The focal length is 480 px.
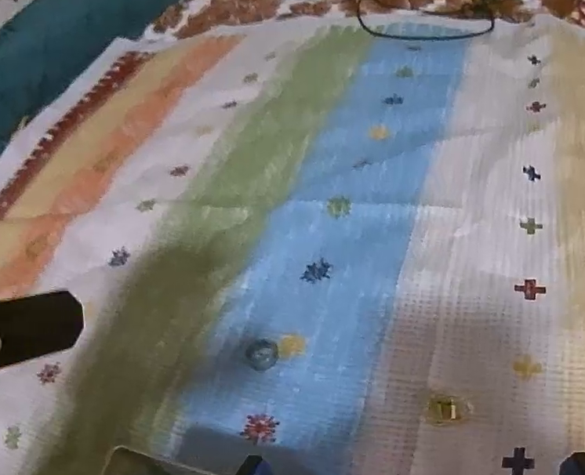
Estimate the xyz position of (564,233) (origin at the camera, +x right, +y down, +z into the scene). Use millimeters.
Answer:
(183, -9, 294)

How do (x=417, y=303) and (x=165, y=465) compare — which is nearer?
(x=165, y=465)

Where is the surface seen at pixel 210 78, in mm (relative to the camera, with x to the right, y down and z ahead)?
(-118, -213, 621)

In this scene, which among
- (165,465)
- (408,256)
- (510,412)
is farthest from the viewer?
(408,256)

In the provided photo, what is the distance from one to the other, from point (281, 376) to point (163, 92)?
493 millimetres

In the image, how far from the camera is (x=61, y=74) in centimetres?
75.0

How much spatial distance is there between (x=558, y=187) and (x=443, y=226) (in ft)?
0.329

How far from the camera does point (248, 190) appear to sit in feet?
1.374

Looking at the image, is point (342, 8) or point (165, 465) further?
point (342, 8)

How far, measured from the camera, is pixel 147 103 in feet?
2.063

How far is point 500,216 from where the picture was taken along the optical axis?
0.319 m

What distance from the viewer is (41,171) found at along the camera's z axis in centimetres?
59.6

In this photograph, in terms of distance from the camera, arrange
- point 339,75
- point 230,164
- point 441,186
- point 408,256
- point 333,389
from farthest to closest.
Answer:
point 339,75 → point 230,164 → point 441,186 → point 408,256 → point 333,389

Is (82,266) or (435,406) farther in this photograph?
(82,266)

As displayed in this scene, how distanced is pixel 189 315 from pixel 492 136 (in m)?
0.283

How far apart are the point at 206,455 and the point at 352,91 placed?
1.274ft

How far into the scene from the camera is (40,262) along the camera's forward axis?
1.437ft

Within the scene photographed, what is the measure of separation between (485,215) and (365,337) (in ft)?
0.416

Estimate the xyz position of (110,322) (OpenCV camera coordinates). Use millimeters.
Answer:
(-142, 57, 350)

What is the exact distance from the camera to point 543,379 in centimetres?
22.6

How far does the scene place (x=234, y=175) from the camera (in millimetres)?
441

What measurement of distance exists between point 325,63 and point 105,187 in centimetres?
28.8

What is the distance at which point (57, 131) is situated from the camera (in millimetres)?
677
